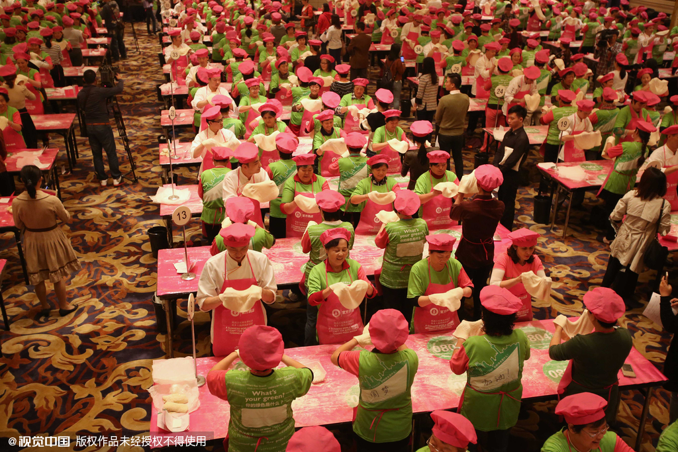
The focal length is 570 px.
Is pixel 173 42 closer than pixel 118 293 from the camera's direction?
No

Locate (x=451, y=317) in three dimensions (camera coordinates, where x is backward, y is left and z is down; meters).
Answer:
(-4.58, -0.90, 0.74)

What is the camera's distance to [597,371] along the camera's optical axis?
366cm

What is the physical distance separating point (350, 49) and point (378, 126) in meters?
5.17

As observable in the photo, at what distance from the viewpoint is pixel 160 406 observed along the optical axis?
3.61m

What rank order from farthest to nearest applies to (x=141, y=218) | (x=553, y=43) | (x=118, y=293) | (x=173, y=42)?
(x=553, y=43)
(x=173, y=42)
(x=141, y=218)
(x=118, y=293)

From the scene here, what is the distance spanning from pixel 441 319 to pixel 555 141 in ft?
15.7

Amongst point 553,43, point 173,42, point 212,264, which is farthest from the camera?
point 553,43

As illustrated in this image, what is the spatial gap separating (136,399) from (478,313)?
326cm

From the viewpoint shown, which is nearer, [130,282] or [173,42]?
[130,282]

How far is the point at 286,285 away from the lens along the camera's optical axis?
5070 millimetres

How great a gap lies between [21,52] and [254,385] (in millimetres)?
8380

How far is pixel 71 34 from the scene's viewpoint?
514 inches

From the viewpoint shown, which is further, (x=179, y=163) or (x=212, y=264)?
(x=179, y=163)

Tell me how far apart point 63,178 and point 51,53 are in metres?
3.50

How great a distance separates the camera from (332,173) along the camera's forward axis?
723cm

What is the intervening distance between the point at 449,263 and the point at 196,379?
2.08 meters

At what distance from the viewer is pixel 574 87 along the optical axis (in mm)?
9406

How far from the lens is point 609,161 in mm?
8195

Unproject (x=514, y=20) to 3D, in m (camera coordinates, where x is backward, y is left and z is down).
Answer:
(-14.14, -4.37, -5.11)

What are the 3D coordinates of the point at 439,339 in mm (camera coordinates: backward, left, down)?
(-4477, -790, 897)

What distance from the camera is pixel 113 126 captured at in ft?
38.5

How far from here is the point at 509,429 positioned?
367cm
